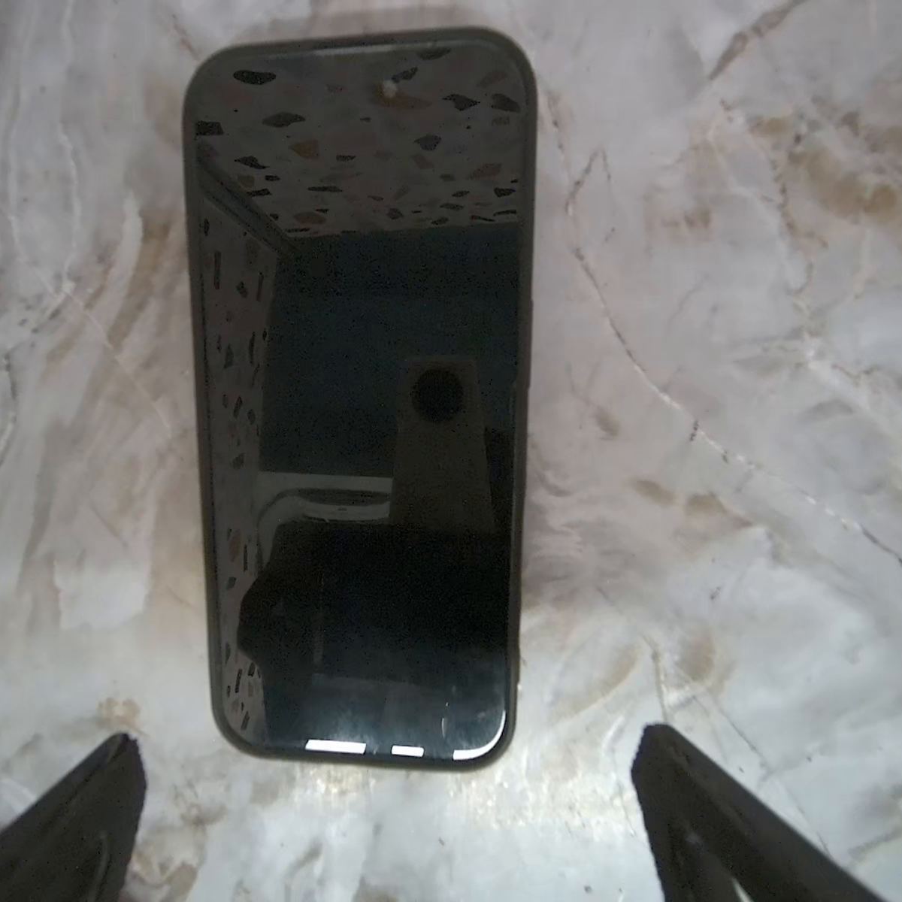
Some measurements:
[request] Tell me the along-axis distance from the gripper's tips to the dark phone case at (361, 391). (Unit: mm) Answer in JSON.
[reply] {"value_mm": 52}
